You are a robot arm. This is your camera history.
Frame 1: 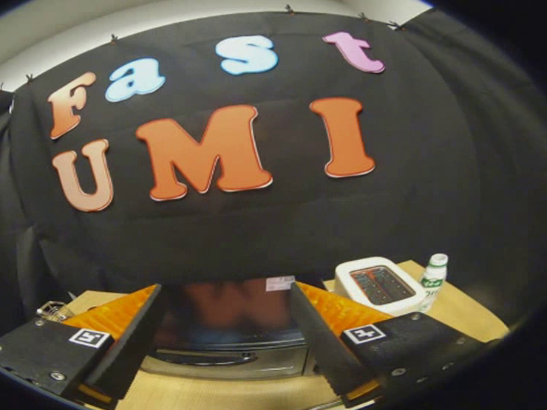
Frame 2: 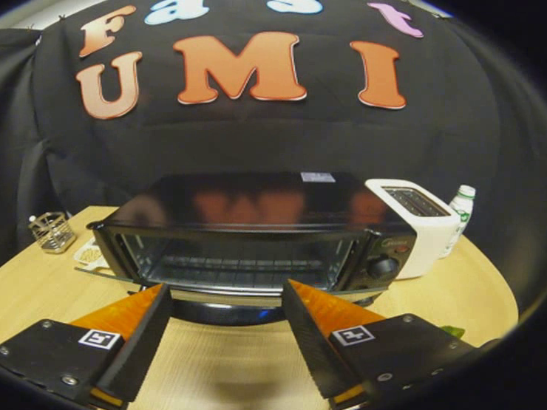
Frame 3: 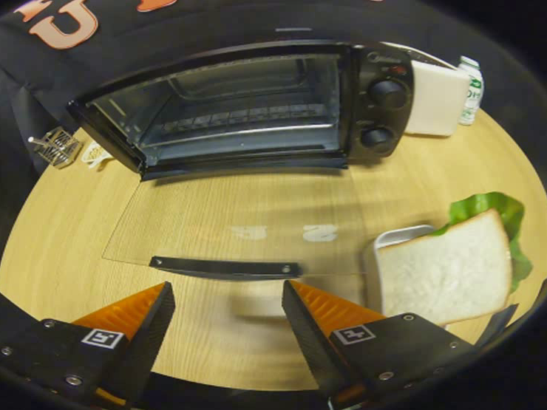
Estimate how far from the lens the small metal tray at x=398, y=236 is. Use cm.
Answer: 22.5 cm.
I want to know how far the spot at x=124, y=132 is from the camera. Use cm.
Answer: 28.2 cm.
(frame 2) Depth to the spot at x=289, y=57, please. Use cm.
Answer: 56.3 cm.
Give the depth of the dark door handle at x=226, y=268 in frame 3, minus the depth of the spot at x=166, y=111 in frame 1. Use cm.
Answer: -38.5 cm.
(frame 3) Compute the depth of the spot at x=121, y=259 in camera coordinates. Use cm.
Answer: 27.5 cm.
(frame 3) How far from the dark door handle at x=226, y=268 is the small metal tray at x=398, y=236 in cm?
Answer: 18.7 cm.
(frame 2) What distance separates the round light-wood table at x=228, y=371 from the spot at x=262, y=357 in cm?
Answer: 5.0 cm.
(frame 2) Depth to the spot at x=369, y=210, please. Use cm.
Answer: 30.9 cm.
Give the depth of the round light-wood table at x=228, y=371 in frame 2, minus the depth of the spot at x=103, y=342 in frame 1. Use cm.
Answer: 17.6 cm.
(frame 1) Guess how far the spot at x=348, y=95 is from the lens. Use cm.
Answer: 67.4 cm.
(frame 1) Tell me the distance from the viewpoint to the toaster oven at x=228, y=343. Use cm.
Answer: 26.5 cm.
